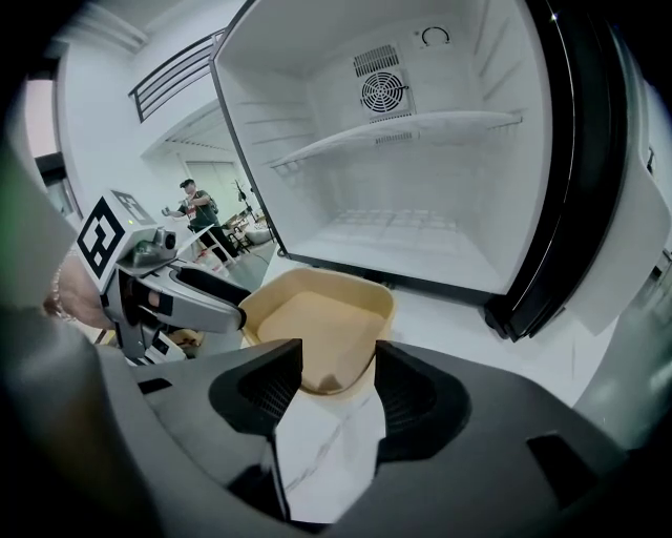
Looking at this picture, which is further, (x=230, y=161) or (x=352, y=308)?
(x=230, y=161)

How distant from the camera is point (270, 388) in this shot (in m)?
0.070

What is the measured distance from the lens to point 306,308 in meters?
0.201

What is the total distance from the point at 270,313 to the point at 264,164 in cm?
25.9

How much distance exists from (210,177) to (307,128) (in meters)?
4.945

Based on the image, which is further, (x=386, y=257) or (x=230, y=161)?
(x=230, y=161)

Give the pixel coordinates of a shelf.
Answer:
(399, 131)

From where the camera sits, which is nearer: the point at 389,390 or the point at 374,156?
the point at 389,390

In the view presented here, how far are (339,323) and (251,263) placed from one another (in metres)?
2.796

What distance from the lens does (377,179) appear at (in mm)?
332

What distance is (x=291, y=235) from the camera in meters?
0.332

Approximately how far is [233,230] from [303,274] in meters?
3.957

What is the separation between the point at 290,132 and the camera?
0.878 feet

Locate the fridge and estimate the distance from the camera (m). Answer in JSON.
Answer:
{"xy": [420, 211], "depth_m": 0.311}

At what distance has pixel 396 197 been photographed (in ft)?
1.080

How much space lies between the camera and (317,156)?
0.337 m

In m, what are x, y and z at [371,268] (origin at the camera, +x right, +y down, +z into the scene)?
(0.047, 0.006, 0.225)

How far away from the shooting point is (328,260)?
272 millimetres

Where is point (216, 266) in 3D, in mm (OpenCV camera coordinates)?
(-1830, 35, 2046)

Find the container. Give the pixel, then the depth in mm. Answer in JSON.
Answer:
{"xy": [316, 331], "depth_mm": 167}
